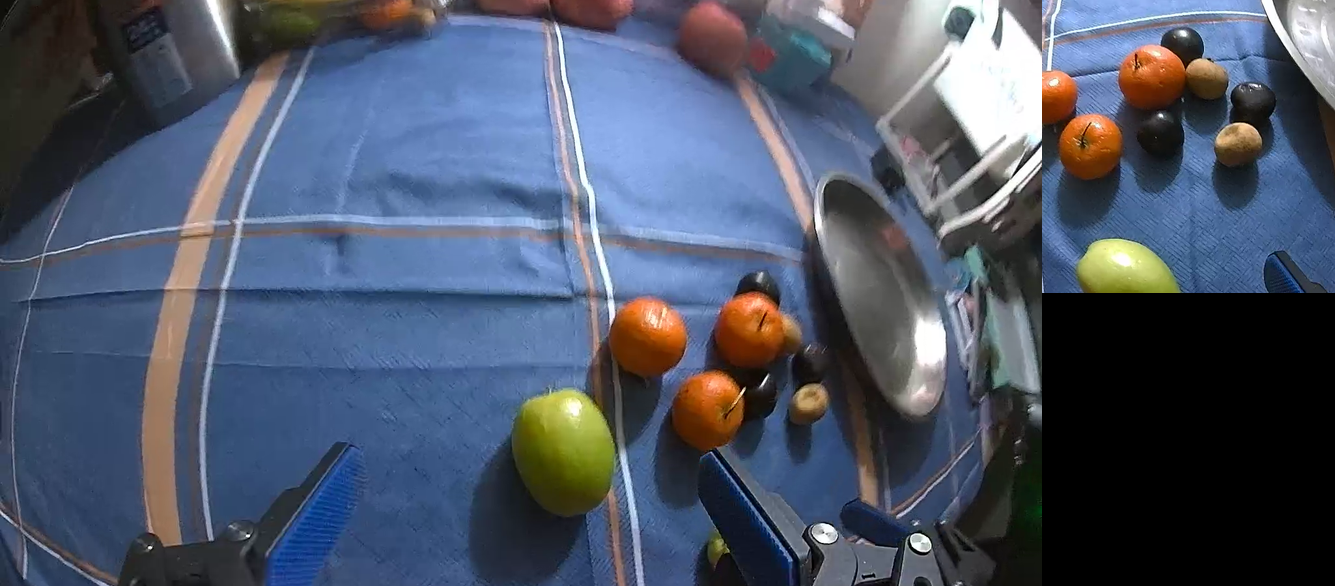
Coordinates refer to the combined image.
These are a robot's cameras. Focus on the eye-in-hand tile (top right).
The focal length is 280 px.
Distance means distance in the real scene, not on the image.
The distance from pixel [1253, 232] to pixel [1238, 58] is 115 mm.
From the lens, pixel [1202, 72] is about 158 mm away.
Between pixel [1238, 58] and pixel [1130, 210], the more distant from the lens is pixel [1238, 58].
